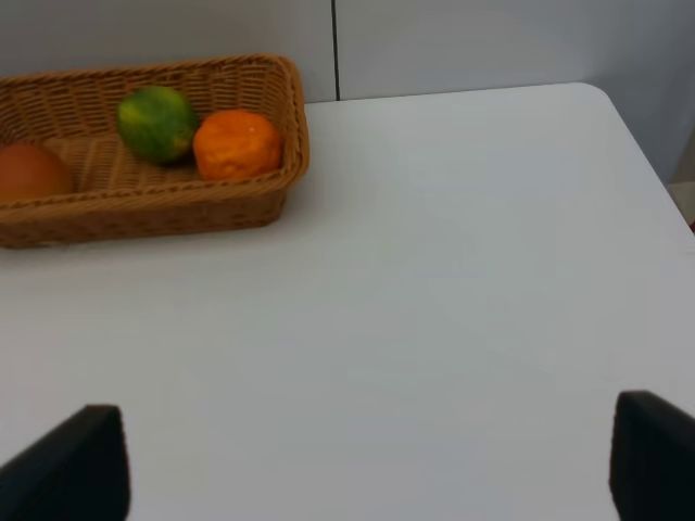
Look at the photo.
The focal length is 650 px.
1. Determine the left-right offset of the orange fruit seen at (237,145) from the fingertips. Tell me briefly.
Should be 9.0cm to the left.
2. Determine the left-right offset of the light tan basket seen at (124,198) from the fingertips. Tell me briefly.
Should be 16.6cm to the left.
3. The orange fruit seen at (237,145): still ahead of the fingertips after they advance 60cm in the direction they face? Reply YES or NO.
NO
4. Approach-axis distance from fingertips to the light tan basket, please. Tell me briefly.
36.4cm forward.
